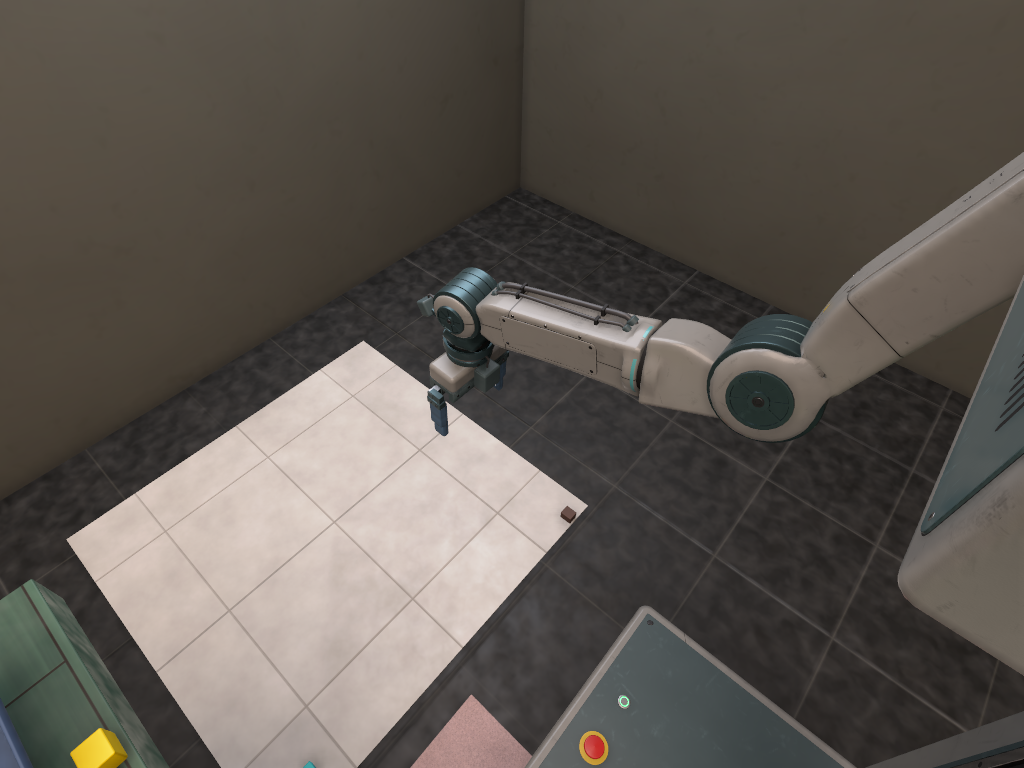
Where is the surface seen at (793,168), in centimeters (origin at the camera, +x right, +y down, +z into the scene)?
(86.0, -65.8, 173.8)

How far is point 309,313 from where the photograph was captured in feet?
6.551

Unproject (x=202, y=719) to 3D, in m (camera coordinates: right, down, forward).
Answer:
(-0.641, 0.695, 1.178)

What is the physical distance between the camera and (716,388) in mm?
517

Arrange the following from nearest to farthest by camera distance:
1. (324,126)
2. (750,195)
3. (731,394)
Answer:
(731,394), (324,126), (750,195)

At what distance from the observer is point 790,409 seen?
0.480 metres

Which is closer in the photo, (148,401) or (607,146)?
(148,401)

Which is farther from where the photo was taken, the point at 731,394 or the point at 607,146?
the point at 607,146

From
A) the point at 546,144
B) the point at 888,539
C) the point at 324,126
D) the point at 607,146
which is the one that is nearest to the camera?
the point at 888,539

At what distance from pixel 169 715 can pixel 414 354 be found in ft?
3.671

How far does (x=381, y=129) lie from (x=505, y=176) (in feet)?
2.396

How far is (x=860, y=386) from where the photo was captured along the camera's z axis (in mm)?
1806

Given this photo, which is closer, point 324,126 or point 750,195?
point 324,126

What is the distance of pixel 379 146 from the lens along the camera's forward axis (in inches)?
73.25

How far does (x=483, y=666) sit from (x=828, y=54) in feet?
5.811

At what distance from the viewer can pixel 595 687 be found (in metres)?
0.992

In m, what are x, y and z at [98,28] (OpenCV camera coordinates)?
(-0.852, -0.732, 1.171)

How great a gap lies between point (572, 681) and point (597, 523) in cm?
38.7

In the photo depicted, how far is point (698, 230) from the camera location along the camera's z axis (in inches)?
81.96

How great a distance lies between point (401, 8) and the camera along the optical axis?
5.476 ft

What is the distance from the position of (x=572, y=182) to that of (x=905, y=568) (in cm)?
233.3

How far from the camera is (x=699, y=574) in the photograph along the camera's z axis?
55.05 inches

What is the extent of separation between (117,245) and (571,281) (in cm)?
140.2
